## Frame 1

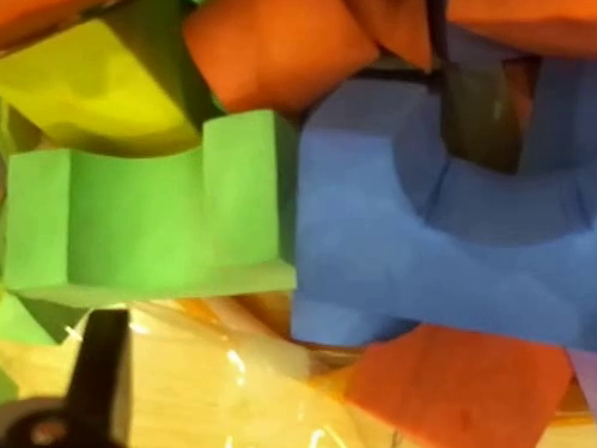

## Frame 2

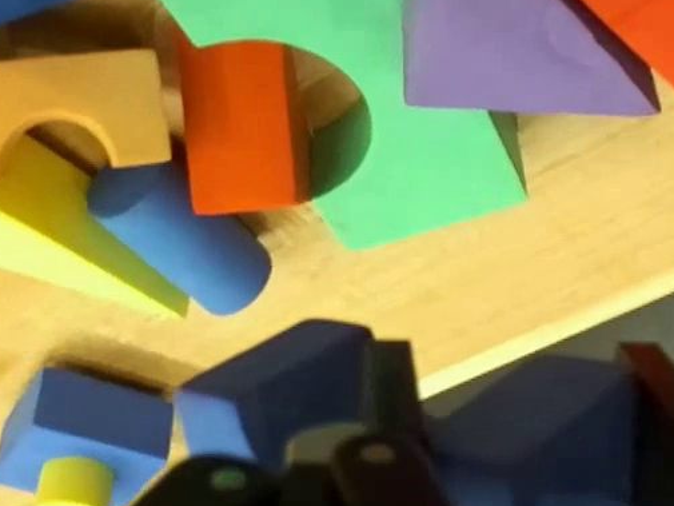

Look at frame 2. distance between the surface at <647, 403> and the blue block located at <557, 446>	0.7 inches
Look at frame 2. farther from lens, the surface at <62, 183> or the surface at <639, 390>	the surface at <62, 183>
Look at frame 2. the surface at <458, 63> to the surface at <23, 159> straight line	7.3 inches
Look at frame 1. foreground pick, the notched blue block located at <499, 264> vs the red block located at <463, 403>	the notched blue block
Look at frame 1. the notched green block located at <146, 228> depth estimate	7.9 inches
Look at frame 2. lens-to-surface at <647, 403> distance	6.1 inches
